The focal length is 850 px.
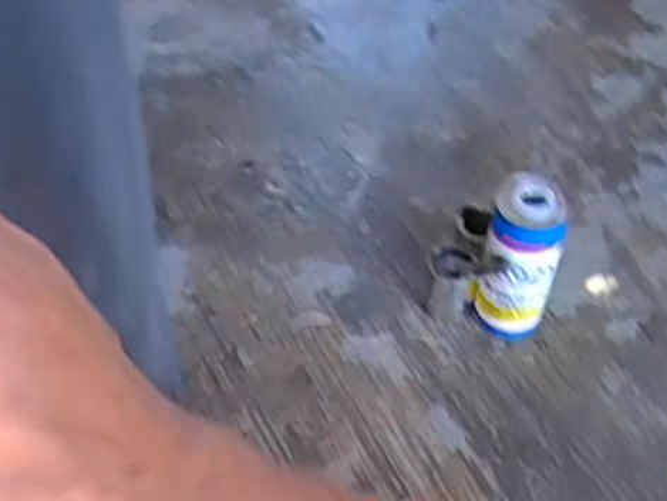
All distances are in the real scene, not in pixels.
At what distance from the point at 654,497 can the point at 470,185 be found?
47.8 centimetres

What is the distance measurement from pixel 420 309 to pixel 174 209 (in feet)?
1.187

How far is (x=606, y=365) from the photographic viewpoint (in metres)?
1.013

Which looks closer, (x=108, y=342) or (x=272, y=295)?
(x=108, y=342)

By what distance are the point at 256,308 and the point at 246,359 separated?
7.5 centimetres

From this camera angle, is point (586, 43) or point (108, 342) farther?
point (586, 43)

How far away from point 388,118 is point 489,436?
0.556m

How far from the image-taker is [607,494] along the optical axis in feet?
2.975

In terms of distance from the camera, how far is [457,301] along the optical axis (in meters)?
1.052

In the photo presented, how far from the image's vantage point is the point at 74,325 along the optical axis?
228 mm

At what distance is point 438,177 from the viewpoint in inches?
47.76

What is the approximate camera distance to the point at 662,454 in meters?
0.935

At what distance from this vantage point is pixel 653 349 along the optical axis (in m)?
1.025

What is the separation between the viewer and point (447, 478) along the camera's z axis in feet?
3.010

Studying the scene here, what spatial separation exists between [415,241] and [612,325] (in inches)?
10.82

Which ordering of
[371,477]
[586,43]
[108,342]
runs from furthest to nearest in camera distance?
[586,43] → [371,477] → [108,342]

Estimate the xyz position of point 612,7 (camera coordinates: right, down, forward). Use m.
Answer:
(0.500, -0.435, 1.509)

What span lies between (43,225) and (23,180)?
24 millimetres

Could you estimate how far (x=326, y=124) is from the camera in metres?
1.299

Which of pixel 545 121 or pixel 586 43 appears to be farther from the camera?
pixel 586 43

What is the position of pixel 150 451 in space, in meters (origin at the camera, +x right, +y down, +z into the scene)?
(-0.050, 0.055, 0.235)

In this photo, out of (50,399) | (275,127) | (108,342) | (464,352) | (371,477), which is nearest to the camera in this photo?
(50,399)

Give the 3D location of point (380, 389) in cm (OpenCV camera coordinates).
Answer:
(5.5, 16.1, 99.2)
